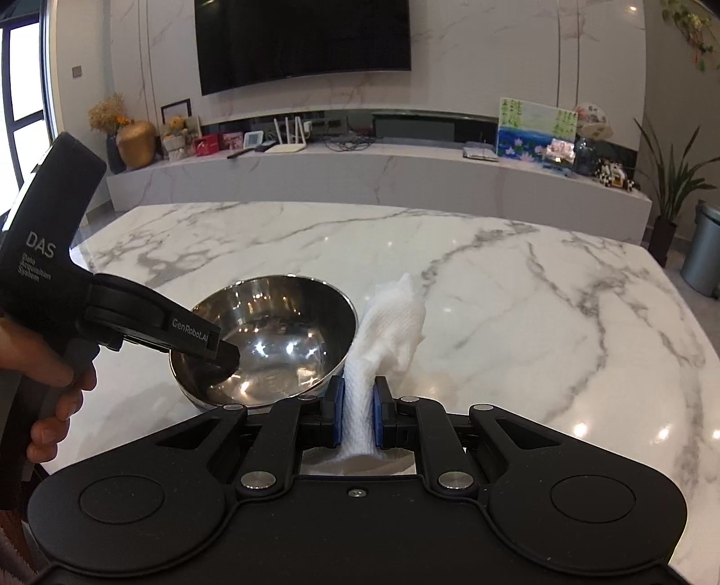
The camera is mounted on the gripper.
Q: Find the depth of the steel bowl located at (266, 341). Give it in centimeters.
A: 22.6 cm
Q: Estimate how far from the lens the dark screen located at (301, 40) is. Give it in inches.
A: 48.8 in
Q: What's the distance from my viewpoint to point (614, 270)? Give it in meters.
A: 0.383 m
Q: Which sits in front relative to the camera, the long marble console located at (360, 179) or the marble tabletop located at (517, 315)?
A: the marble tabletop
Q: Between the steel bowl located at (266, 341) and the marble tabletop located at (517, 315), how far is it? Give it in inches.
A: 9.6 in
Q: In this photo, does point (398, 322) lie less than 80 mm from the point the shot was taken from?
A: no
